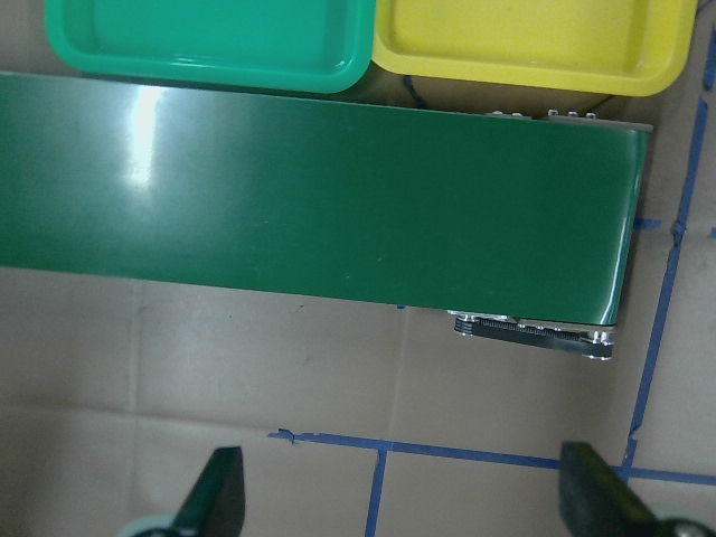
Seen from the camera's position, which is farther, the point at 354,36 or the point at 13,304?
the point at 13,304

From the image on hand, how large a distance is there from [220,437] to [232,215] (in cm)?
23.9

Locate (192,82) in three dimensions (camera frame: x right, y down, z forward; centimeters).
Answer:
(-14.3, -15.3, 43.2)

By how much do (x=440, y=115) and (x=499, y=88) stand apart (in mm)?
98

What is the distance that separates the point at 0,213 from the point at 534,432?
501 mm

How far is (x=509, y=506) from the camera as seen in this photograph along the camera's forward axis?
1.697ft

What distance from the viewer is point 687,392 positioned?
49.4cm

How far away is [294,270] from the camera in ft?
1.318

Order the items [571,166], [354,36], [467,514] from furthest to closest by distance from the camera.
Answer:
1. [467,514]
2. [354,36]
3. [571,166]

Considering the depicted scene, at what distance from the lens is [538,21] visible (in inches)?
17.20

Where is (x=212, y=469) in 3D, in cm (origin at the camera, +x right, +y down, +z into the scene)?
(-3.8, 5.1, 12.9)

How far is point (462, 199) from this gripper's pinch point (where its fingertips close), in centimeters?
26.5

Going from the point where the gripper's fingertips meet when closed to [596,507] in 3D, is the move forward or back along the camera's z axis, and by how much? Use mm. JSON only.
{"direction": "back", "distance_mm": 37}

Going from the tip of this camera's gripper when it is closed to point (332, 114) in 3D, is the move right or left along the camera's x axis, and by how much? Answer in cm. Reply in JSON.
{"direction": "left", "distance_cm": 3.4}

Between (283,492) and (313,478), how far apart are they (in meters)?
0.035

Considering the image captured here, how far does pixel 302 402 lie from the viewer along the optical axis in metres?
0.500

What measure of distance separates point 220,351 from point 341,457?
0.157 m

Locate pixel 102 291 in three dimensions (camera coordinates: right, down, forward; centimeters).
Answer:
(-24.5, 2.5, 48.2)

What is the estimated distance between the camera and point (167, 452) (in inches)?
20.09

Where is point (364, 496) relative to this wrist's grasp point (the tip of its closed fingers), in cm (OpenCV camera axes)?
(-1.1, 17.1, 35.7)

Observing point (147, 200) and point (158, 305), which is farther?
point (158, 305)

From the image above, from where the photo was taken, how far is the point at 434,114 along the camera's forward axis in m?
0.382

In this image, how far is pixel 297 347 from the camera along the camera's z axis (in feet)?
1.610

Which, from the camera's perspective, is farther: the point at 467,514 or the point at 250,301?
the point at 467,514

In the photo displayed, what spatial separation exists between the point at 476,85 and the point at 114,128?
294 millimetres

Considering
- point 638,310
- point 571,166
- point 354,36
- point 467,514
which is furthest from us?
point 467,514

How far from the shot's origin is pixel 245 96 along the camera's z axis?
1.248 feet
